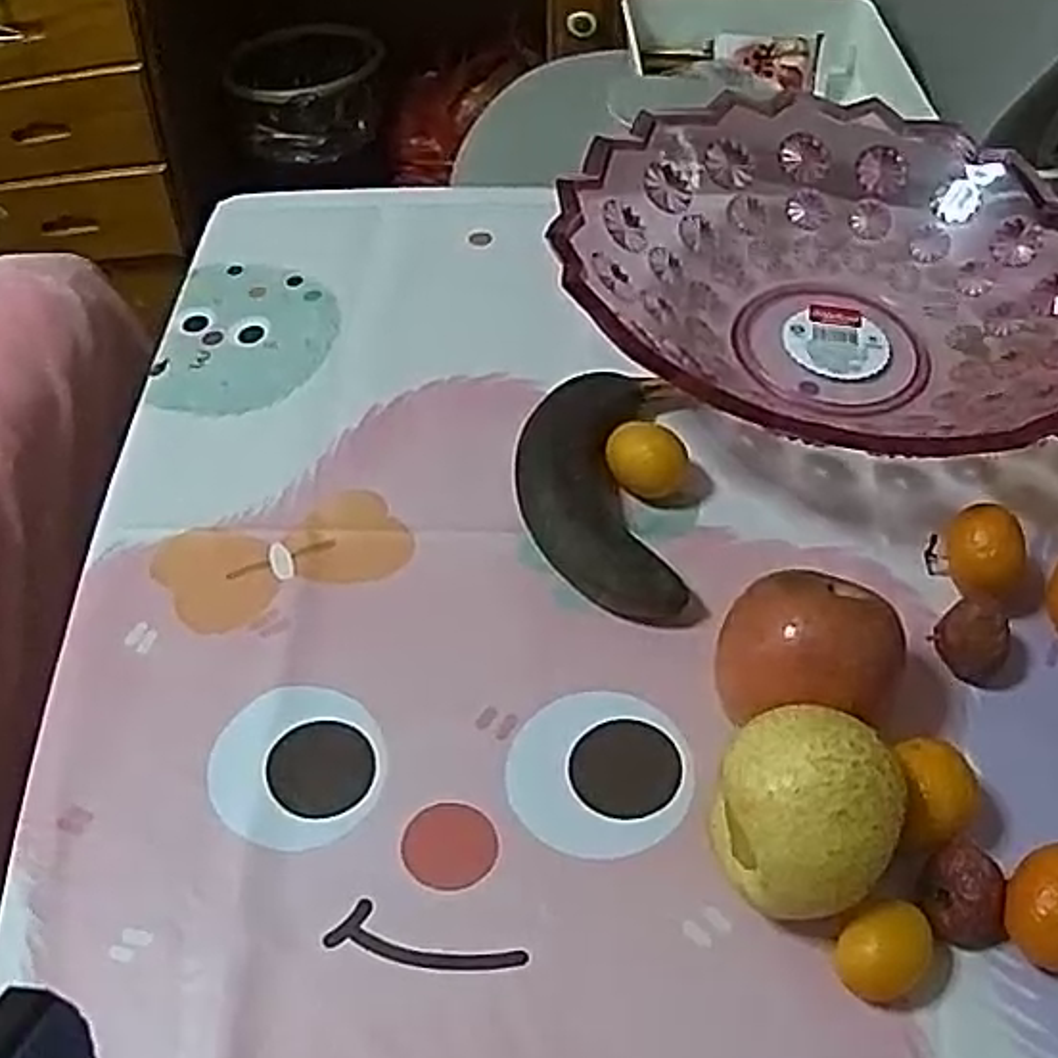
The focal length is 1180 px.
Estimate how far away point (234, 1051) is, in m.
0.370
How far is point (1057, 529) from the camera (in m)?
0.500
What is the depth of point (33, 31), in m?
1.182
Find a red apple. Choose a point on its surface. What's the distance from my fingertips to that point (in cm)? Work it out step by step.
Where the fingertips would meet: at (574, 976), depth: about 13.1 cm
Red apple: at (800, 637), depth: about 39.9 cm
Forward = object depth - fingertip depth = 39.9 - 13.1 = 26.8 cm
Right of the fingertips: about 7.7 cm
Down from the fingertips: about -4.6 cm
Distance = sqrt(forward^2 + right^2 + down^2) = sqrt(26.8^2 + 7.7^2 + (-4.6)^2) = 28.3 cm
